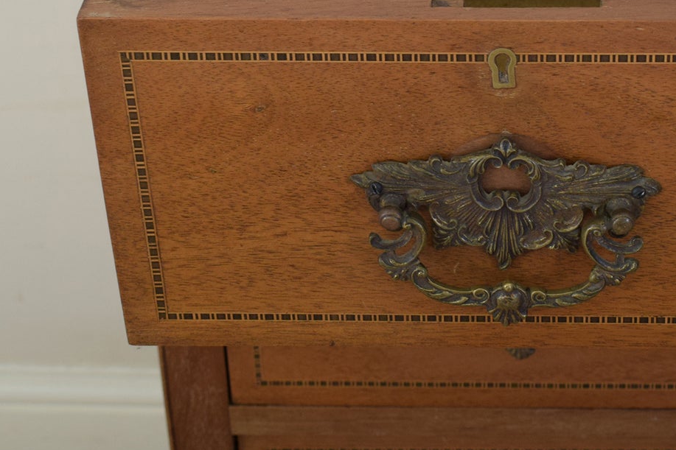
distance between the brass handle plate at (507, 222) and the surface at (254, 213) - 126 millimeters
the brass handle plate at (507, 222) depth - 1008 millimeters
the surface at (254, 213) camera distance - 1014 millimeters
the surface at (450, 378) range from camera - 1272 millimeters
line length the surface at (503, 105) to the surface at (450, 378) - 347 millimeters
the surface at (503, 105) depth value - 977 millimeters
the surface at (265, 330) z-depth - 1049 millimeters
